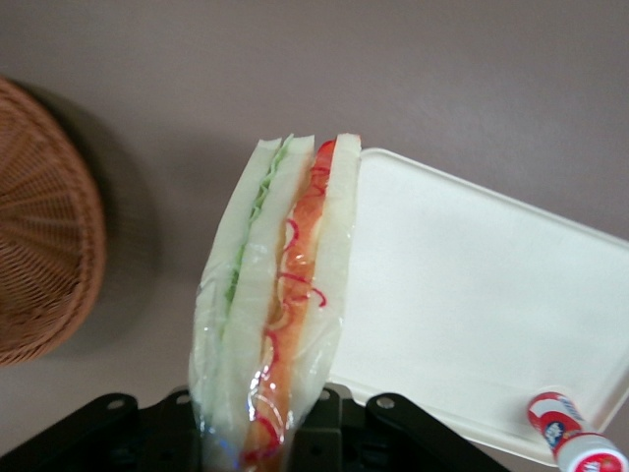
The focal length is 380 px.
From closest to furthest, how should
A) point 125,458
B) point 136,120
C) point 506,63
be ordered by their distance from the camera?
1. point 125,458
2. point 506,63
3. point 136,120

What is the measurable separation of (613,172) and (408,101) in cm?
20.5

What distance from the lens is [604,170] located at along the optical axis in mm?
356

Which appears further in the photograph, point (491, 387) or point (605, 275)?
point (491, 387)

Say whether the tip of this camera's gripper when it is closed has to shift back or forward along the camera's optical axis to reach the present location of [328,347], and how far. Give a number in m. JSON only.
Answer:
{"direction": "back", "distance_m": 0.045}

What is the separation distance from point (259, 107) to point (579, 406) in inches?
18.47

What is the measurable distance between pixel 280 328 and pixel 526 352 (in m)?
0.391

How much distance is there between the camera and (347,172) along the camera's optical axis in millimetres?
149

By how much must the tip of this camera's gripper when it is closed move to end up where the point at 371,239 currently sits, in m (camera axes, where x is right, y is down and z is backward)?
(0.066, -0.054, -0.219)

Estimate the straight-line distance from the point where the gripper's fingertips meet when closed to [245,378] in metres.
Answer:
0.060

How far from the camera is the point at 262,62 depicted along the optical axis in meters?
0.344

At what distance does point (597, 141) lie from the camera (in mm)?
349

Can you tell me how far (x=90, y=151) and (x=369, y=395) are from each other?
389 millimetres

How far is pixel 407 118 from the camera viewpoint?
352 mm

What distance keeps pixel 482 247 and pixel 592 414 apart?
24.0 cm

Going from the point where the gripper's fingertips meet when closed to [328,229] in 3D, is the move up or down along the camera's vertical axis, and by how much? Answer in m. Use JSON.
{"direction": "up", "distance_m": 0.056}

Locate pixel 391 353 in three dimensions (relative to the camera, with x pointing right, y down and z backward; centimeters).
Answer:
(8.1, 12.3, -41.5)

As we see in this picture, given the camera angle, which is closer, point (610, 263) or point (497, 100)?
point (497, 100)

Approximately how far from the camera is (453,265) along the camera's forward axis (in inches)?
15.20

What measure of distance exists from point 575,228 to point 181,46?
412mm

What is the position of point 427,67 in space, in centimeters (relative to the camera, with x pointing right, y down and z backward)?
(9.8, -15.5, -34.0)

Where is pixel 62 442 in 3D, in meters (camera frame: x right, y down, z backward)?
(-0.063, 0.050, -0.093)

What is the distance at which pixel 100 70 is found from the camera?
35.1 cm

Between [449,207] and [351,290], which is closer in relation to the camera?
[449,207]

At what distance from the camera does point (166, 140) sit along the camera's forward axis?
1.200ft

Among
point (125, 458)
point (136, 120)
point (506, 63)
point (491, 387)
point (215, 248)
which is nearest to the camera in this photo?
point (125, 458)

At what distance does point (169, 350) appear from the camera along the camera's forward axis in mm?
427
